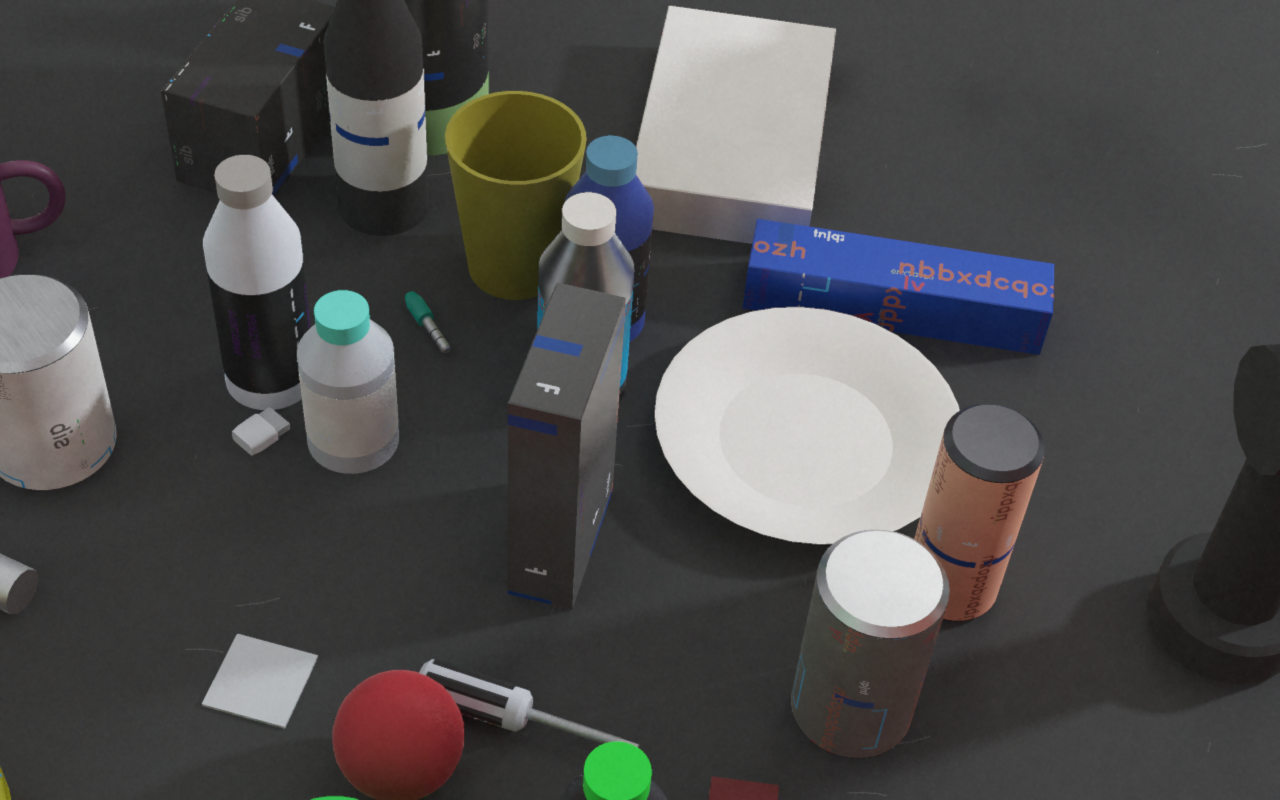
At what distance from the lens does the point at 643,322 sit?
120.8 cm

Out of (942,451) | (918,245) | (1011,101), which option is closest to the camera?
(942,451)

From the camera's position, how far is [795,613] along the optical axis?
1072 mm

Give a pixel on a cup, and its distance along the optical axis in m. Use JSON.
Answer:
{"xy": [512, 209], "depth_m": 1.147}

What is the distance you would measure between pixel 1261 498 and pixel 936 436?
222 mm

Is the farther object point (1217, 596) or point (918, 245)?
point (918, 245)

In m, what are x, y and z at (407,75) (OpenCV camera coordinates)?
(-0.142, -0.199, 1.164)

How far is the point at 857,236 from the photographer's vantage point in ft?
4.000

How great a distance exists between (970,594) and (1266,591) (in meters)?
0.156

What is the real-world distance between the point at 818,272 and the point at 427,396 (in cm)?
25.7

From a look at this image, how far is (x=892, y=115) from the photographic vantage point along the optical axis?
136.1 cm

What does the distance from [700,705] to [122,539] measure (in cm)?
34.2

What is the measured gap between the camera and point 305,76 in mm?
1260

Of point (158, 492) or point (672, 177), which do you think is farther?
point (672, 177)

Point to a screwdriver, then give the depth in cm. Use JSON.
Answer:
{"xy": [501, 702], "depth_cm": 99.6}

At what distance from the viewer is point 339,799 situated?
0.884 meters

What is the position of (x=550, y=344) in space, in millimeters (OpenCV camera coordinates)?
(-46, -28, 972)

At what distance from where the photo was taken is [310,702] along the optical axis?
101.7 cm

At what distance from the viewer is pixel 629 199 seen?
1.119 metres
